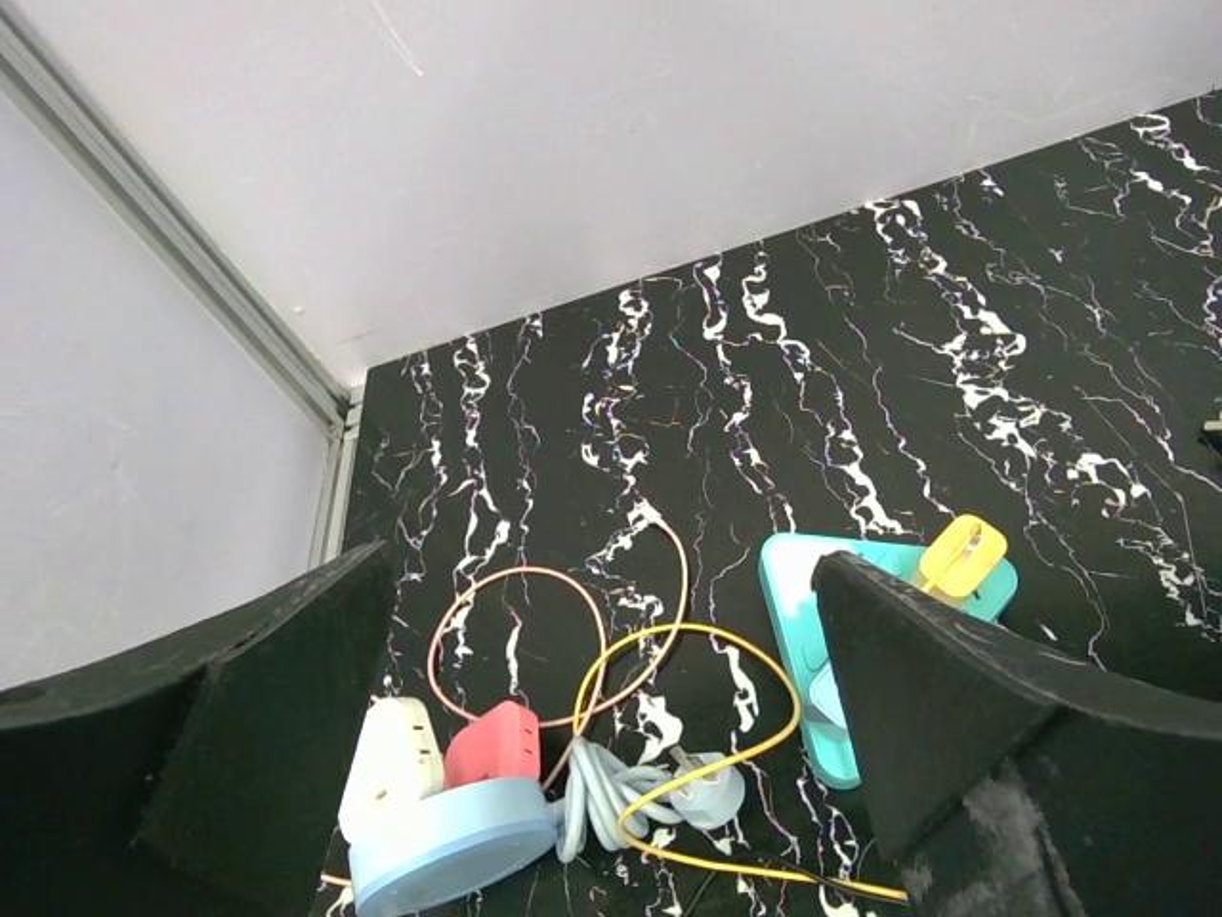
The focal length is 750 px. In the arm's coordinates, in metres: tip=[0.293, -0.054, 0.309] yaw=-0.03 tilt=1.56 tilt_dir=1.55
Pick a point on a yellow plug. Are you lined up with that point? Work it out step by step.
Yellow plug: at (969, 545)
Going straight down, the gripper lands at: (788, 867)
Gap right in the image ≈ 0.112 m
Gap up in the image ≈ 0.118 m
Image right, in the arm's axes = (cos(yaw), sin(yaw)) = (cos(-0.03), sin(-0.03)) = (1.000, -0.030)
Image up, in the arm's axes = (-sin(yaw), cos(yaw)) = (0.030, 1.000)
Move = gap right × image right + gap up × image up = 0.112 × (1.000, -0.030) + 0.118 × (0.030, 1.000) = (0.116, 0.115) m
Goal = tip + move = (0.293, -0.054) + (0.116, 0.115) = (0.409, 0.061) m
Distance to move = √(0.116² + 0.115²) = 0.163 m
Lined up (within 0.02 m)? 0.163 ≥ 0.02, so no
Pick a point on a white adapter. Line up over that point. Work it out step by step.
White adapter: at (396, 772)
Going straight down, the gripper lands at: (788, 867)
Gap right in the image ≈ -0.170 m
Gap up in the image ≈ 0.031 m
Image right, in the arm's axes = (cos(yaw), sin(yaw)) = (cos(-0.03), sin(-0.03)) = (1.000, -0.030)
Image up, in the arm's axes = (-sin(yaw), cos(yaw)) = (0.030, 1.000)
Move = gap right × image right + gap up × image up = -0.170 × (1.000, -0.030) + 0.031 × (0.030, 1.000) = (-0.169, 0.036) m
Goal = tip + move = (0.293, -0.054) + (-0.169, 0.036) = (0.124, -0.018) m
Distance to move = √((-0.169)² + 0.036²) = 0.173 m
Lined up to begin with (within 0.02 m)? 0.173 ≥ 0.02, so no
